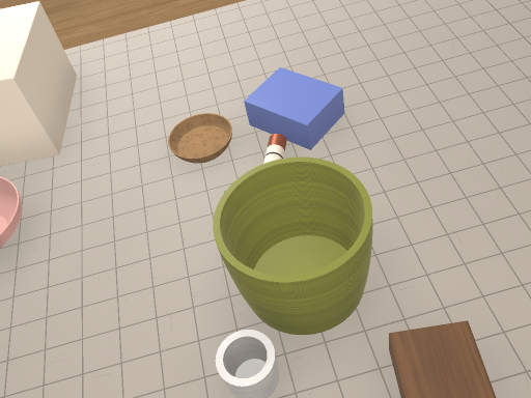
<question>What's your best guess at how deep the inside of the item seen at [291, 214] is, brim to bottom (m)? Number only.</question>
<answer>0.067</answer>
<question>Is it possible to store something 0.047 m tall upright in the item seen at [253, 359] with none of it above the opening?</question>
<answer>no</answer>
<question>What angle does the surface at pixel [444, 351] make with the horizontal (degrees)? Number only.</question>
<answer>0</answer>
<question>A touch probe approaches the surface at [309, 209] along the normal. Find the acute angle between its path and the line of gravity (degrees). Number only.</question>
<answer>84</answer>
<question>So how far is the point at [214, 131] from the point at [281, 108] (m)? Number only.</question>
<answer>0.065</answer>
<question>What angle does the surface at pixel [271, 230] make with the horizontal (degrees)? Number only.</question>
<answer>82</answer>
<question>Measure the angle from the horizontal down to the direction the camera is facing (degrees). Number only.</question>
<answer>48</answer>
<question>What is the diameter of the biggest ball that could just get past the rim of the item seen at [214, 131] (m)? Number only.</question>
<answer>0.051</answer>
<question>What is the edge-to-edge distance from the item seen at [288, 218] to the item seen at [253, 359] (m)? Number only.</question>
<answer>0.012</answer>
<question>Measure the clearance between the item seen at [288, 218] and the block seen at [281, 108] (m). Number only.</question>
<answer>0.078</answer>
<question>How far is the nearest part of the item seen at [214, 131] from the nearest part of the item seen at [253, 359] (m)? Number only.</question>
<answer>0.165</answer>
